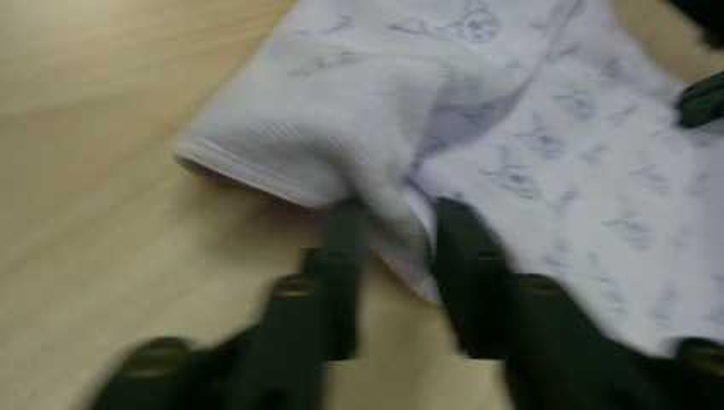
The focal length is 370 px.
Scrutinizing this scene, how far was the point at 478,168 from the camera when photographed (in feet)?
0.53

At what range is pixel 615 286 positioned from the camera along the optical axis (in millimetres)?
163

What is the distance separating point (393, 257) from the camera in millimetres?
105

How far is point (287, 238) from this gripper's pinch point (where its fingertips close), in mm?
34

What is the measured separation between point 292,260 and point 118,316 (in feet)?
0.16

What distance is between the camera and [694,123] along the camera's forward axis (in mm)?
252

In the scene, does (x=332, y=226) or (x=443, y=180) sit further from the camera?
(x=443, y=180)

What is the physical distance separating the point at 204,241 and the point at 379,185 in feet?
0.19

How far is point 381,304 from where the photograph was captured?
121 mm

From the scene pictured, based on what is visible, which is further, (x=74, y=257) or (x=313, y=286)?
(x=74, y=257)

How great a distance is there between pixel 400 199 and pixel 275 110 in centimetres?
3.9

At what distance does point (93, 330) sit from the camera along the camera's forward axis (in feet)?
0.30

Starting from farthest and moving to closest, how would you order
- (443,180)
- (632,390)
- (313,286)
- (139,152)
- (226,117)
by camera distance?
(443,180), (139,152), (226,117), (313,286), (632,390)

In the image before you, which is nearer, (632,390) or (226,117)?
(632,390)

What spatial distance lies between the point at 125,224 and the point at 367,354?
3.17 inches

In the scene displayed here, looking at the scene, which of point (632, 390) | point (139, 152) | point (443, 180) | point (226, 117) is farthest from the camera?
point (443, 180)

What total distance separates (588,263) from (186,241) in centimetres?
16.1

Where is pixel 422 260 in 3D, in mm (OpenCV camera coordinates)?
(17, 15, 100)

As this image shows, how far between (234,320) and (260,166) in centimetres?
4.5

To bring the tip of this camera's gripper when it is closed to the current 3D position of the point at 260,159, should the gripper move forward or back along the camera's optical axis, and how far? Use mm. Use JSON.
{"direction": "back", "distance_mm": 22}

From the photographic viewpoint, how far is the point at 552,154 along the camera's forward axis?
0.19m

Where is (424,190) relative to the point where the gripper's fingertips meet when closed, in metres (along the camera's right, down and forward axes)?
(0.011, -0.011, 0.015)

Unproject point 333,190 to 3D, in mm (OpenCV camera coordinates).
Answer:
(-7, -4, 95)

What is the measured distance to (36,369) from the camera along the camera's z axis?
0.08 m

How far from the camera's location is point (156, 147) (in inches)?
4.66

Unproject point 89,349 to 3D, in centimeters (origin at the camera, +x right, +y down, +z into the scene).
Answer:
(-6.6, 3.5, 8.9)

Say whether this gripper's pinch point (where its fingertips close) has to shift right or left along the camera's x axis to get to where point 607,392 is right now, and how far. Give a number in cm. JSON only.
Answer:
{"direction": "right", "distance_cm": 2.2}
